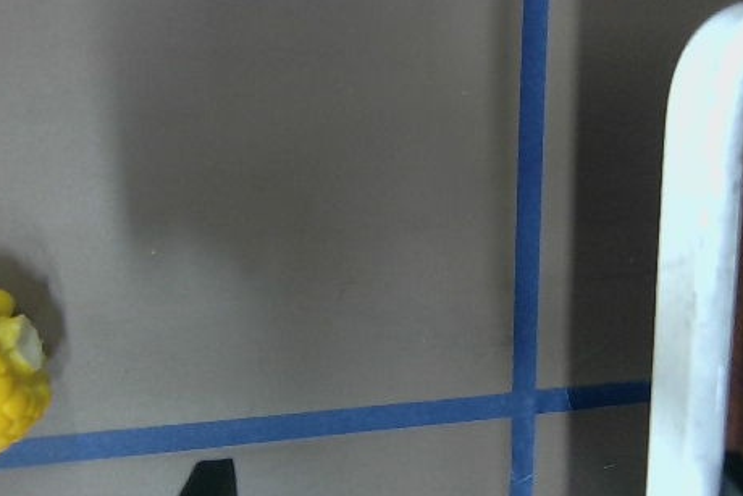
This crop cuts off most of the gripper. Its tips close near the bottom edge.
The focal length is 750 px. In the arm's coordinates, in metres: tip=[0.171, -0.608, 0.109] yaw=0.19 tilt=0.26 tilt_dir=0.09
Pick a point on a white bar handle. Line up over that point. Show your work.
White bar handle: pixel (722, 62)
Spot straight below the gripper: (356, 323)
Gap right in the picture ≈ 0.038 m
Gap up in the picture ≈ 0.084 m
Picture right, in the arm's axes = (cos(yaw), sin(yaw)) = (cos(0.19), sin(0.19)) = (0.982, 0.189)
Picture up, in the arm's axes = (-sin(yaw), cos(yaw)) = (-0.189, 0.982)
Move = gap right × picture right + gap up × picture up = 0.038 × (0.982, 0.189) + 0.084 × (-0.189, 0.982) = (0.021, 0.090) m
Target = tip + move = (0.171, -0.608) + (0.021, 0.090) = (0.192, -0.518) m
Distance to move = √(0.021² + 0.090²) = 0.092 m
Already lined up (within 0.02 m)? 0.092 ≥ 0.02, so no
